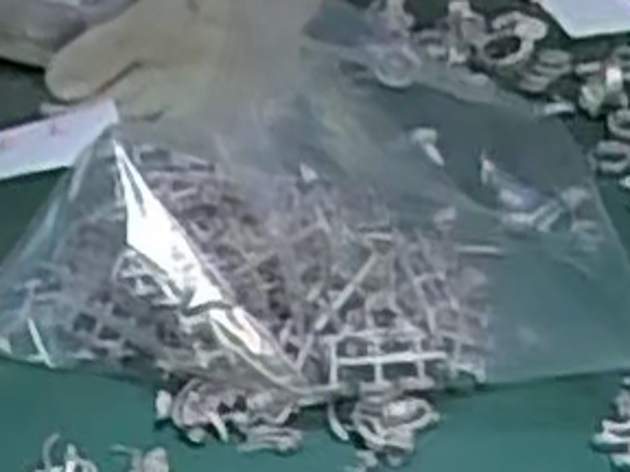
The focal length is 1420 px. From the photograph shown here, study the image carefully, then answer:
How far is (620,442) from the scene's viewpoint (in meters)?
0.544

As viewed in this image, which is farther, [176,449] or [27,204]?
[27,204]

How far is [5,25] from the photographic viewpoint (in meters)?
0.836

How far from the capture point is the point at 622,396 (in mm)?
561

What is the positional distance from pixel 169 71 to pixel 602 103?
0.240 m

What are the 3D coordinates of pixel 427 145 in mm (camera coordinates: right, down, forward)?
(57, -46, 740)

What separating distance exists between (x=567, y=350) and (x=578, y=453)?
0.141ft

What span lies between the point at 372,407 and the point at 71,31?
368 mm

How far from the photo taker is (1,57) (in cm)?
83.7

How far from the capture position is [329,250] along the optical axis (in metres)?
0.571

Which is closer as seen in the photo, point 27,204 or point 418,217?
point 418,217

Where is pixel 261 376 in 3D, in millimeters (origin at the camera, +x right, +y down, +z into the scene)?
(-21, 56, 559)

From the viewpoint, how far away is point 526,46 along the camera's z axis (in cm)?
84.5

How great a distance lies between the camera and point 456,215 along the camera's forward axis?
659 millimetres

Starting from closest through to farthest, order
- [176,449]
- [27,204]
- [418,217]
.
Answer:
[176,449]
[418,217]
[27,204]

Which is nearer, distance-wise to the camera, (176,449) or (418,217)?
(176,449)

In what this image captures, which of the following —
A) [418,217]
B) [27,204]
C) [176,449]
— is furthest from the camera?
[27,204]

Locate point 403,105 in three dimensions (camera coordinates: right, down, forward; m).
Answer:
(0.046, -0.068, 0.759)

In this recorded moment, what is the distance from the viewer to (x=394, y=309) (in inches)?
23.20

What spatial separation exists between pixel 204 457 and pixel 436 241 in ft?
0.555

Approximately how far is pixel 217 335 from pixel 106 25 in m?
0.310

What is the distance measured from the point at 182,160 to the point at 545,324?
0.576ft

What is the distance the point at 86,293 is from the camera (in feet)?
2.004
